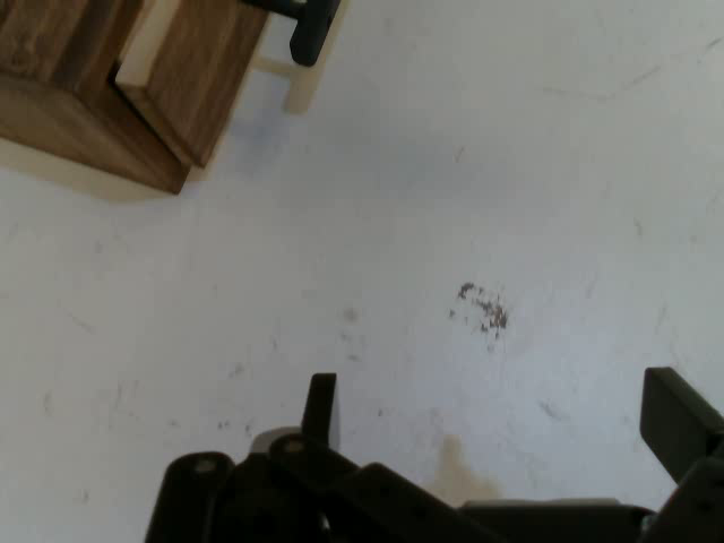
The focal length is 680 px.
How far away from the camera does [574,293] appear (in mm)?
416

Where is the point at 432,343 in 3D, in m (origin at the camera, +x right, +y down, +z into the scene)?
(0.043, 0.044, 0.417)

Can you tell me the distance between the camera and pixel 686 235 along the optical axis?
0.417 metres

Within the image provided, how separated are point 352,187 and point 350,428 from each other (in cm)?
15.3

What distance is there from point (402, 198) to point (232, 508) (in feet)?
1.104

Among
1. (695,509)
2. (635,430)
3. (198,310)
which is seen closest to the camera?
(695,509)

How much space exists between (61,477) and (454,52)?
0.367 metres

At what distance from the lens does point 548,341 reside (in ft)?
1.348

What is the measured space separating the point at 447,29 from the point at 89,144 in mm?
241

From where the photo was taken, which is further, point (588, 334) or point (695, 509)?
point (588, 334)

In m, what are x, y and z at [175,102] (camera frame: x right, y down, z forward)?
(-0.101, -0.091, 0.373)

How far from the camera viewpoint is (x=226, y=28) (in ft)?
1.334

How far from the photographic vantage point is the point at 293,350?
1.389 feet

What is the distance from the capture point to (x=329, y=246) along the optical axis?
43.6 centimetres

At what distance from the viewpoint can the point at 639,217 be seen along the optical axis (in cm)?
42.2

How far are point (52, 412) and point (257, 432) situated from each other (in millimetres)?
130

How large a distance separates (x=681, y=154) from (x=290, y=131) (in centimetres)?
24.8

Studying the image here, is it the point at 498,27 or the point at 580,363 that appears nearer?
the point at 580,363

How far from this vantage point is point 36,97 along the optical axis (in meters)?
0.343

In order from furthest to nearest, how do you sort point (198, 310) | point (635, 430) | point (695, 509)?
1. point (198, 310)
2. point (635, 430)
3. point (695, 509)

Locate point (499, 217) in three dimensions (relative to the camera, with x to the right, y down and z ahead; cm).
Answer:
(8.6, -3.3, 43.0)

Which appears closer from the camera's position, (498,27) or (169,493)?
(169,493)

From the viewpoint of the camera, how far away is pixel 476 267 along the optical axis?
0.425m
